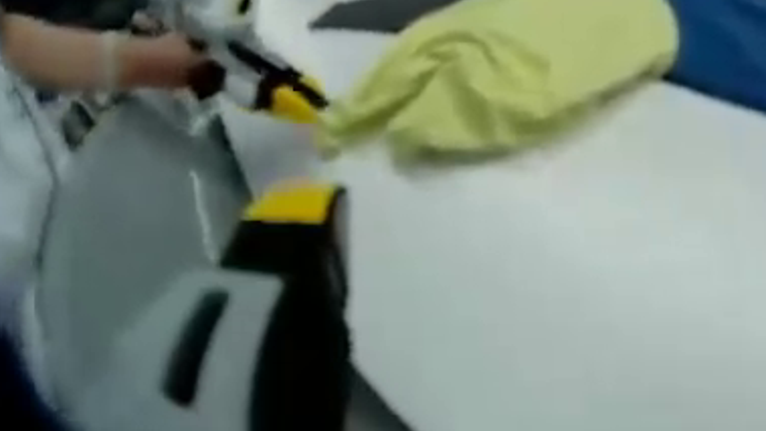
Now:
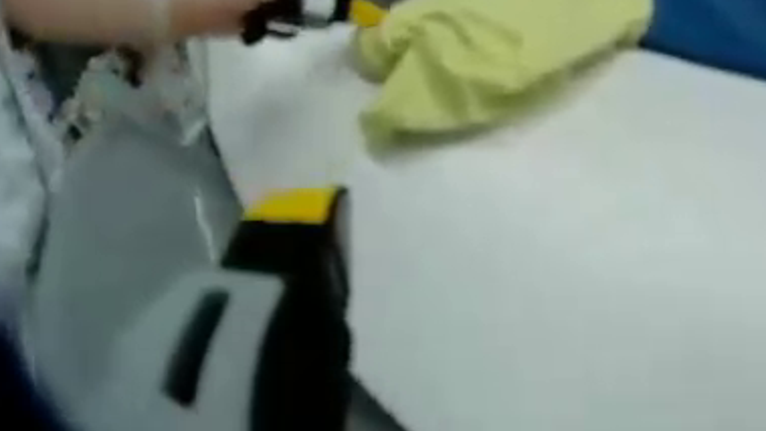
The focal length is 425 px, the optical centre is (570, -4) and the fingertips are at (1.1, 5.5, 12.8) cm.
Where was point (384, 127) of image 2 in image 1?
[410, 144]
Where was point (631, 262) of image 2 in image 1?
[646, 285]
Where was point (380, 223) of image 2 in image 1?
[401, 236]
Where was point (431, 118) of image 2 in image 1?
[458, 138]
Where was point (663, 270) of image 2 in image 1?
[676, 293]
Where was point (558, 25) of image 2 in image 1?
[585, 53]
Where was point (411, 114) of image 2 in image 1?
[437, 133]
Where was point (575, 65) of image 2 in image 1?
[601, 95]
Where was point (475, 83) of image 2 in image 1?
[505, 110]
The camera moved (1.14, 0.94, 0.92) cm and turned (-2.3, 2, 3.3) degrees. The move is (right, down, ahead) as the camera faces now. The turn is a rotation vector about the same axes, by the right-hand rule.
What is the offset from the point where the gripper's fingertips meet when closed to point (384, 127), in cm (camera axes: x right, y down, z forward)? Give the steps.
In image 1: (410, 144)
Lens distortion: too large to triangulate
Estimated depth: about 28.1 cm
Right of the camera: about -13.7 cm
Down from the camera: about 9.6 cm
From the fingertips = (right, down, depth) - fingertips = (-13.7, 9.6, 28.1) - (1.1, 5.5, 12.8) = (-14.8, 4.1, 15.3) cm
Between the fingers? no
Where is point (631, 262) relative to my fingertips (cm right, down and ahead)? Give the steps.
In image 1: (646, 285)
Lens distortion: too large to triangulate
Estimated depth: about 16.6 cm
Right of the camera: about 2.8 cm
Down from the camera: about 12.1 cm
From the fingertips = (right, down, depth) - fingertips = (2.8, 12.1, 16.6) - (1.1, 5.5, 12.8) = (1.7, 6.6, 3.8) cm
Between the fingers? no
